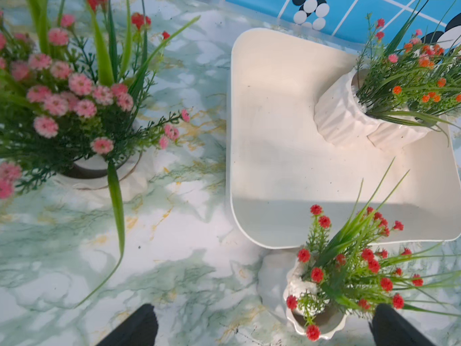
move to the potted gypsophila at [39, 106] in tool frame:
Left: 0.121 m, up: 0.070 m and forward: 0.067 m.
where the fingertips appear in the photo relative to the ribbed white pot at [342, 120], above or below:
Below.
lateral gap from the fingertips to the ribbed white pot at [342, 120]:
Right: 0.119 m.
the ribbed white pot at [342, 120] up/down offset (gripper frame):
Up: 0.024 m.
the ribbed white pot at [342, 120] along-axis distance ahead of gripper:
0.269 m.
